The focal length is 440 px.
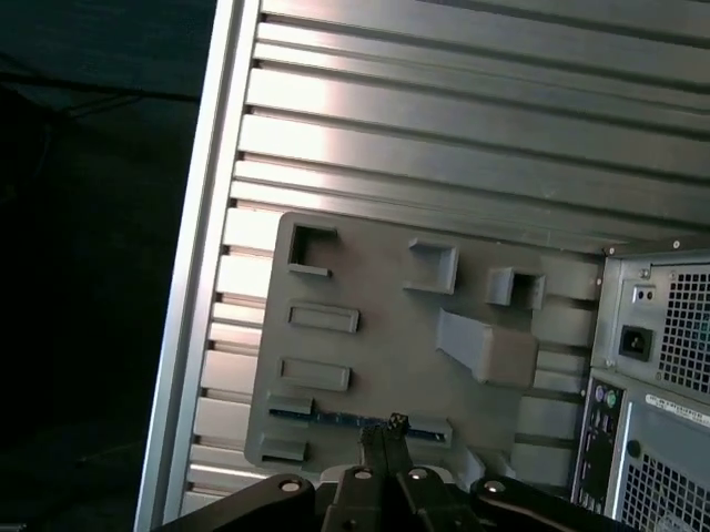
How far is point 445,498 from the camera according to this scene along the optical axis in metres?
0.10

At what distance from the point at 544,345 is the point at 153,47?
4.176 feet

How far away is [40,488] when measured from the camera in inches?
45.33

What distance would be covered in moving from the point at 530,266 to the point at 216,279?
0.26 metres

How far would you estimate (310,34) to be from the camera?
0.37 meters

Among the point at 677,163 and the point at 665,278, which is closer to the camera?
the point at 665,278

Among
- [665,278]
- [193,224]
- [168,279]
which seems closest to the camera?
[665,278]

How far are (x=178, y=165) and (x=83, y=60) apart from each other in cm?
40.0

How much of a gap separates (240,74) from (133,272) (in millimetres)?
951

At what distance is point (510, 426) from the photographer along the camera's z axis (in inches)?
14.28

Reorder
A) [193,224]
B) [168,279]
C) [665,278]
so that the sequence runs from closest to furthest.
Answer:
[665,278] → [193,224] → [168,279]

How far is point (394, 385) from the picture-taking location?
0.36 metres

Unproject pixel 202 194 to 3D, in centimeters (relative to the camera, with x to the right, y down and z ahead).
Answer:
(-12.6, -6.5, 36.6)

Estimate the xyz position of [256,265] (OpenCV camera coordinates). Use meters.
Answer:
(-0.080, -0.005, 0.366)

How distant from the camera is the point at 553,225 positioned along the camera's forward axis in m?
0.37

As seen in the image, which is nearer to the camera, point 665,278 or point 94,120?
point 665,278

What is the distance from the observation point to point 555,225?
1.215ft

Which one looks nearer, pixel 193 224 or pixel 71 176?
pixel 193 224

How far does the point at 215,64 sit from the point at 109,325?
1008 mm

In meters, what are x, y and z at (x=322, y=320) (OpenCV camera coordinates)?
(-0.025, 0.039, 0.350)

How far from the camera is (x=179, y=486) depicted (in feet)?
1.18

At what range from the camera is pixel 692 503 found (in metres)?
0.24

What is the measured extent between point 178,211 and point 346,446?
982 mm
